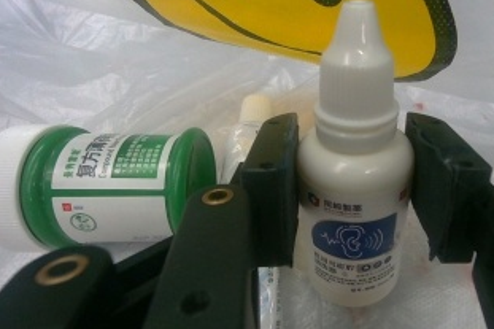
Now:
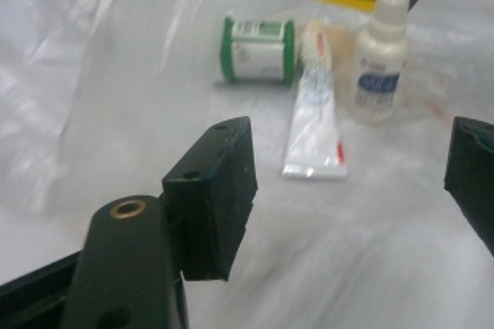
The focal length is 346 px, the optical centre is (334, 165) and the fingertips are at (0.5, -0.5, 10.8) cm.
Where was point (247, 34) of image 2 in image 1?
[86, 177]
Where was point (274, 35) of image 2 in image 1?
[145, 175]
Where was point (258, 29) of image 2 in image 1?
[111, 163]
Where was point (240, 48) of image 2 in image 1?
[72, 209]
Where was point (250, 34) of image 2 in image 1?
[93, 176]
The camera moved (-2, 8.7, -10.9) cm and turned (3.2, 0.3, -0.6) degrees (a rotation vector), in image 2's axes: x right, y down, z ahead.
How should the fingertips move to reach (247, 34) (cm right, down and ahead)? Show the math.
In image 1: (86, 177)
Lens distortion: small
Without the rotation = (86, 177) rotated by (-3.2, -0.3, 0.6) degrees = (82, 194)
Disparity in x = 82 - 247 = -165 px
Pixels from centre = 82 - 334 = -252 px
Depth = (focal length × move right - pixels from centre × move ahead) / disparity = (346 × (-2) - (-252) × (-10.9)) / (-165) = (-692 - 2746.8) / (-165) = -3438.8 / (-165) = 20.8 cm
Right of the camera = (x - centre x) × depth / focal length = (247 - 334) × 20.8 / 346 = -5.2 cm
Down from the camera = (y - centre y) × depth / focal length = (34 - 165) × 20.8 / 346 = -7.9 cm
Offset = (right, down, depth) - fingertips = (-5.2, -7.9, 20.8) - (0.5, -0.5, 10.8) = (-5.7, -7.4, 10.0) cm
Would closing now pinch that exact spot? no
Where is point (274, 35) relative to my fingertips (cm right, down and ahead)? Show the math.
In image 1: (145, 175)
Lens distortion: small
Without the rotation = (145, 175) rotated by (-3.2, -0.3, 0.6) degrees = (142, 192)
Disparity in y = 192 - 35 = 157 px
Pixels from centre = 192 - 165 = 27 px
Depth = (focal length × move down - pixels from centre × move ahead) / disparity = (346 × 8.7 - 27 × (-10.9)) / 157 = (3010.2 - (-294.3)) / 157 = 3304.5 / 157 = 21.0 cm
Right of the camera = (x - centre x) × depth / focal length = (274 - 334) × 21.0 / 346 = -3.6 cm
Down from the camera = (y - centre y) × depth / focal length = (35 - 165) × 21.0 / 346 = -7.9 cm
Offset = (right, down, depth) - fingertips = (-3.6, -7.9, 21.0) - (0.5, -0.5, 10.8) = (-4.1, -7.4, 10.2) cm
Would closing now pinch that exact spot? no
